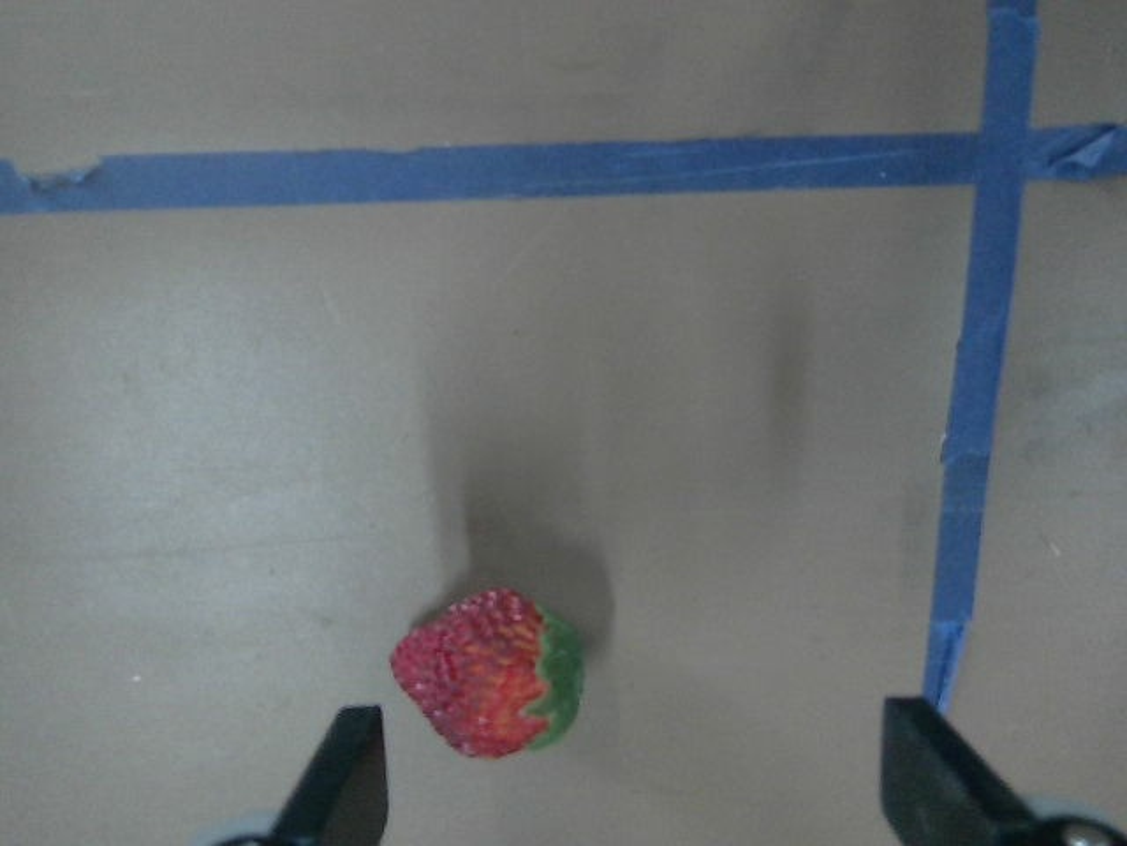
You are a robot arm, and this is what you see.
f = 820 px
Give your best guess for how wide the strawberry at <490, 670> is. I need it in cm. I'd say 3.2 cm.
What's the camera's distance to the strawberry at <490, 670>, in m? The depth is 0.156 m.
